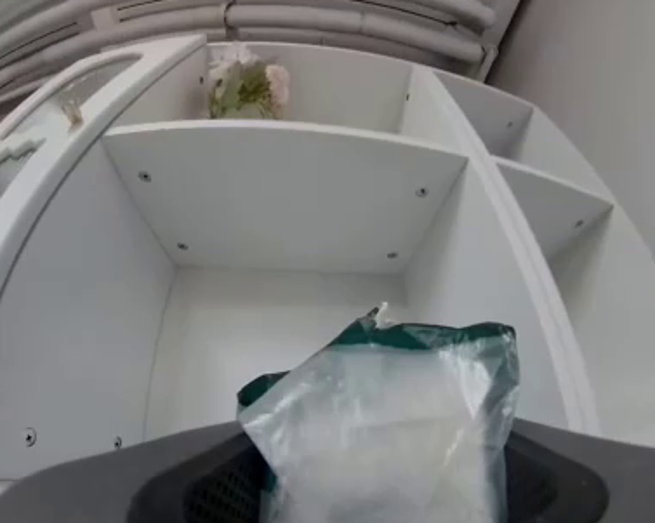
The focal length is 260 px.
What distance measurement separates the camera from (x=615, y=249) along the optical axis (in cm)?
27.2

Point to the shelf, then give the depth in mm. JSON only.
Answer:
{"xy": [285, 193], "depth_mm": 342}

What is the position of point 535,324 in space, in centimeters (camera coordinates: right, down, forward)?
(15.9, 4.7, 15.9)

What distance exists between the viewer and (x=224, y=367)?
38.0cm

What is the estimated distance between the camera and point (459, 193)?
286 mm

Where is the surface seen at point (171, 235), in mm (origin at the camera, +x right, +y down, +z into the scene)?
(-249, -43, 400)

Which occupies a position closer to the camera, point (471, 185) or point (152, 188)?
point (471, 185)

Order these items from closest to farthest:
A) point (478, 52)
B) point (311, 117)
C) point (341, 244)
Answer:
1. point (341, 244)
2. point (311, 117)
3. point (478, 52)

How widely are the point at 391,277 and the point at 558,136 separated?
0.47 m

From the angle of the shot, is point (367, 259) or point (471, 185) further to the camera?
point (367, 259)

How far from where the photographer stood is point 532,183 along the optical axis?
0.29 m

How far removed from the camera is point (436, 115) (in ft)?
1.15

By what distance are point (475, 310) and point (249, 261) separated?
36.7 centimetres

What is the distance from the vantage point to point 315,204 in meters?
0.36

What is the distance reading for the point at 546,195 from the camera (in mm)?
307

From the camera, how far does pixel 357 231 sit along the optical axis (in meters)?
0.40

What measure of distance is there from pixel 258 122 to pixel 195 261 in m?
0.28

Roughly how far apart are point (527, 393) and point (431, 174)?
0.26 metres
